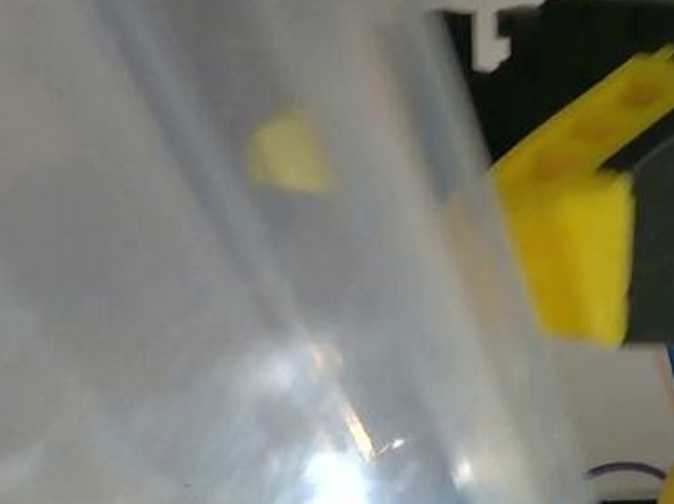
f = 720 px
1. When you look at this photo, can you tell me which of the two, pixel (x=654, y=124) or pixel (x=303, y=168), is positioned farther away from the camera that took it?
Pixel (x=303, y=168).
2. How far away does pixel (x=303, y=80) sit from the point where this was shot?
22.6 cm.
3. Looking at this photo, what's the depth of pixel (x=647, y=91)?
13.9 cm.
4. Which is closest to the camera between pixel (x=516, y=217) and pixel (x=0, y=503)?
Pixel (x=516, y=217).
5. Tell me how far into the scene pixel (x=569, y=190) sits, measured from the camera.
12.6 cm.
